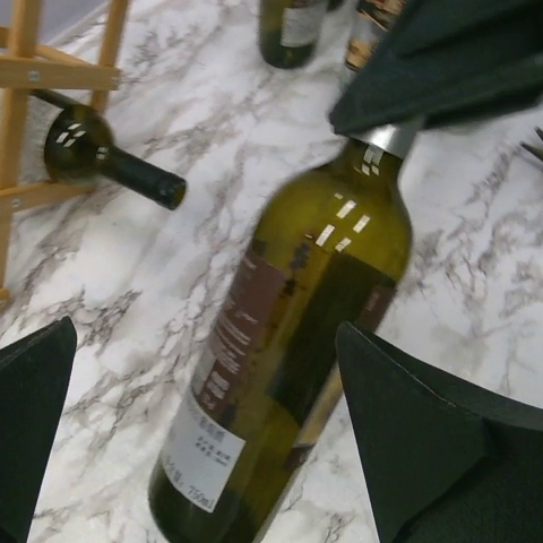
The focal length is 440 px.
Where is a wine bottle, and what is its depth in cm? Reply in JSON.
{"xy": [291, 23], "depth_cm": 46.5}
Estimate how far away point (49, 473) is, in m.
0.375
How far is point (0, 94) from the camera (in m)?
0.374
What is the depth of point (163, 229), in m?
0.457
